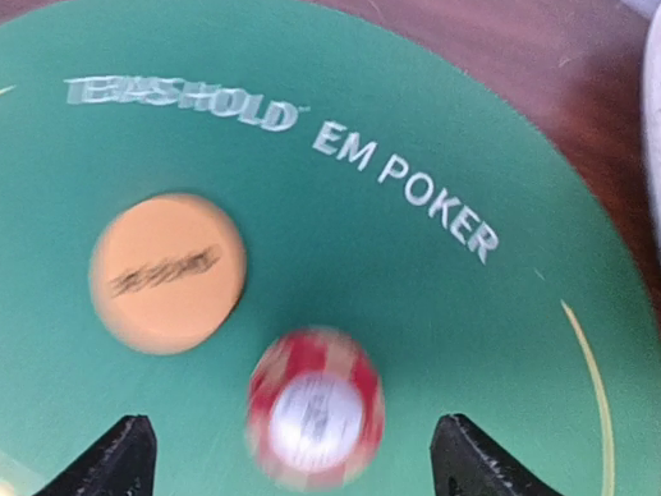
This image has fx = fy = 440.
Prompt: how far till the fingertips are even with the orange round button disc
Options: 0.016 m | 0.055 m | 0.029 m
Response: 0.055 m

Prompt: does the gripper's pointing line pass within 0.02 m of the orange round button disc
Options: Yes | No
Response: No

